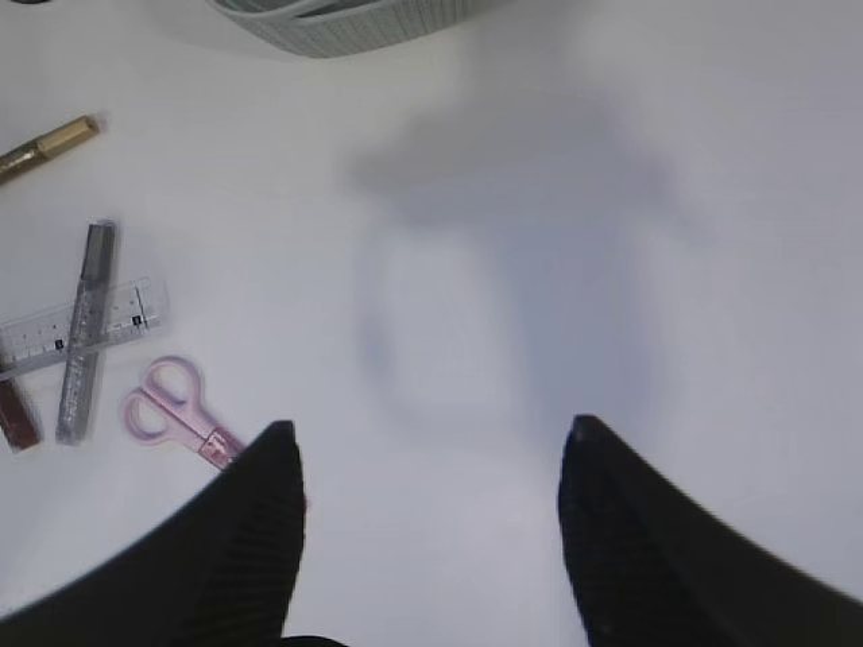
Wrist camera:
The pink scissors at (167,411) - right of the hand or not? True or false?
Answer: false
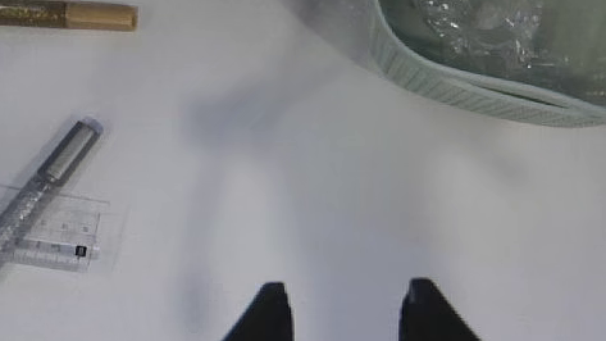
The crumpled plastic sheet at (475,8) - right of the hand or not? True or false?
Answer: true
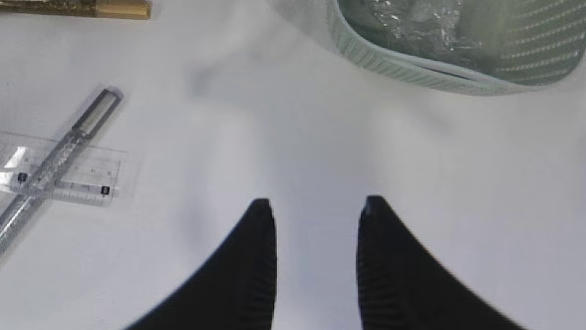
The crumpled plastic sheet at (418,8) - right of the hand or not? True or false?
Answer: true
